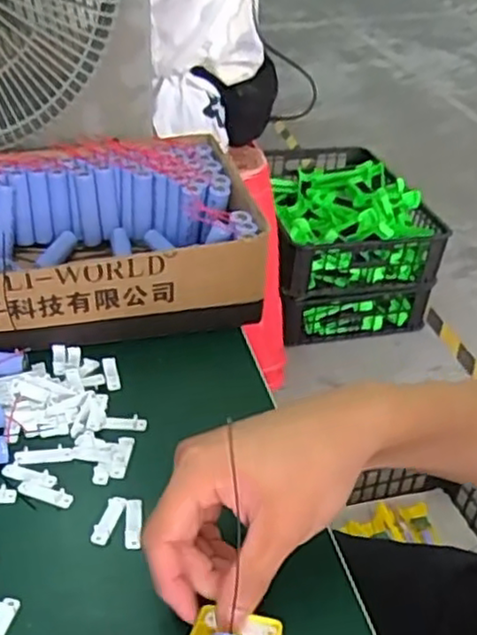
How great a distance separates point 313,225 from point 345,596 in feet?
5.107

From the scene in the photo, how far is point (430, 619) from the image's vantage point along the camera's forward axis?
52.6 centimetres

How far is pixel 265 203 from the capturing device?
147.6cm

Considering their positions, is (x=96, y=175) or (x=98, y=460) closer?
(x=98, y=460)

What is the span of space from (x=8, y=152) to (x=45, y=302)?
0.222 metres

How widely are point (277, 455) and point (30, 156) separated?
451 mm

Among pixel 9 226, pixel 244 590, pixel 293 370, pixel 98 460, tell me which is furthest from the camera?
pixel 293 370

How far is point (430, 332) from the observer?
1866 millimetres

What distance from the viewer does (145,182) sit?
0.633 metres

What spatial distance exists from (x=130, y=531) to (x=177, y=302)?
206 millimetres

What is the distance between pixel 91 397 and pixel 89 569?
0.137 meters

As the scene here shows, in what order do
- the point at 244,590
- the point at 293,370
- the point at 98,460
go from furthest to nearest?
the point at 293,370, the point at 98,460, the point at 244,590

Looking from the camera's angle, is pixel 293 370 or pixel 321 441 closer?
pixel 321 441

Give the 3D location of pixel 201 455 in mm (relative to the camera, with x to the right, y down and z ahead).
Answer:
(-18, 67, 322)

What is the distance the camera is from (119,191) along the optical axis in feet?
2.109

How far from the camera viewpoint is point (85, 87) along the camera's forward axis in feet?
2.230

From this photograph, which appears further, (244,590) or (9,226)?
(9,226)

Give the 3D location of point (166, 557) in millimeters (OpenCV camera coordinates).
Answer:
(-34, 116, 312)

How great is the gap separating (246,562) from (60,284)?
0.268m

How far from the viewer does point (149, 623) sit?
33.4cm

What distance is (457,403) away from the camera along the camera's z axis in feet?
1.212

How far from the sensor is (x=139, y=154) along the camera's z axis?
66.3 centimetres

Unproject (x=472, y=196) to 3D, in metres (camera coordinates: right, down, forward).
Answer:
(0.778, -0.372, 2.561)
